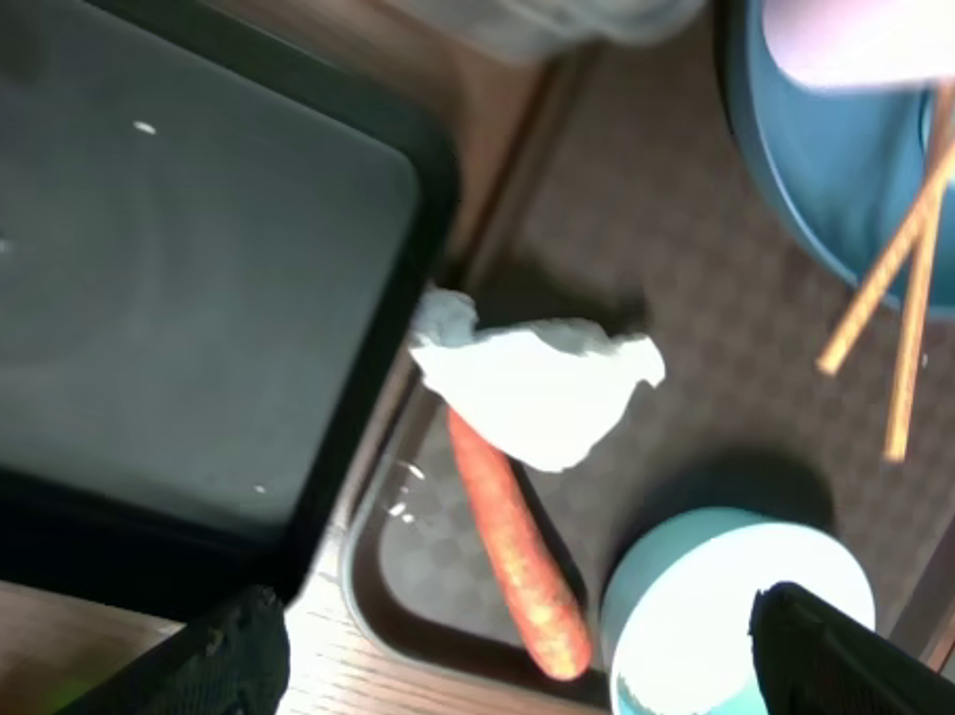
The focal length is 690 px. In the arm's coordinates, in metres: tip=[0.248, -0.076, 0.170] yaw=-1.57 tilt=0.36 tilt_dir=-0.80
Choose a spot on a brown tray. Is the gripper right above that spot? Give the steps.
Brown tray: at (632, 213)
Going straight down, the gripper lands at: (392, 378)
Offset right in the picture ≈ 0.098 m
Offset up in the picture ≈ 0.062 m
Picture right, in the arm's axes = (cos(yaw), sin(yaw)) = (cos(-1.57), sin(-1.57)) = (0.001, -1.000)
Picture up, in the arm's axes = (-sin(yaw), cos(yaw)) = (1.000, 0.001)
Move = offset right * picture right + offset up * picture up = 0.098 * (0.001, -1.000) + 0.062 * (1.000, 0.001) = (0.062, -0.098) m
Target = tip + move = (0.248, -0.076) + (0.062, -0.098) = (0.310, -0.174) m
Distance to move = sqrt(0.062^2 + (-0.098)^2) = 0.116 m
Lined up (within 0.02 m)? 0.116 >= 0.02, so no
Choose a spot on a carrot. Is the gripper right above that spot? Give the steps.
Carrot: at (543, 608)
Going straight down, the gripper lands at: (392, 378)
Offset right in the picture ≈ 0.056 m
Offset up in the picture ≈ -0.093 m
Picture right, in the arm's axes = (cos(yaw), sin(yaw)) = (cos(-1.57), sin(-1.57)) = (0.001, -1.000)
Picture up, in the arm's axes = (-sin(yaw), cos(yaw)) = (1.000, 0.001)
Move = offset right * picture right + offset up * picture up = 0.056 * (0.001, -1.000) + (-0.093) * (1.000, 0.001) = (-0.093, -0.056) m
Target = tip + move = (0.248, -0.076) + (-0.093, -0.056) = (0.155, -0.132) m
Distance to move = sqrt((-0.093)^2 + (-0.056)^2) = 0.109 m
Lined up (within 0.02 m)? 0.109 >= 0.02, so no
